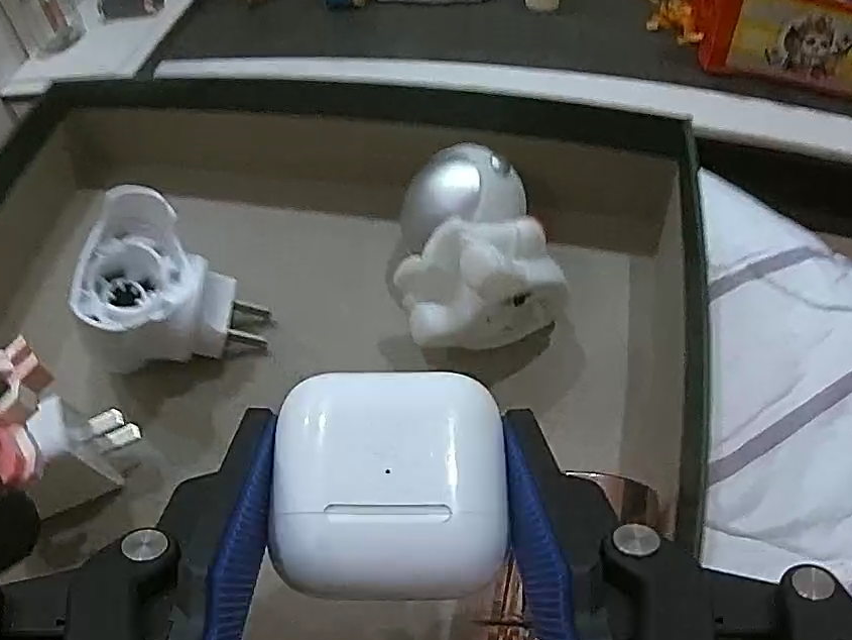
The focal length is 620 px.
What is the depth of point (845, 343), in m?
0.19
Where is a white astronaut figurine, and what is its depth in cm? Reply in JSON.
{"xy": [477, 279], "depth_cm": 18.3}
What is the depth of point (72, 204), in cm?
28.5
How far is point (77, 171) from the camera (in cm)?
28.5
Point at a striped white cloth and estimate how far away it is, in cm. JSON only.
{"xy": [836, 461], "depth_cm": 16.8}
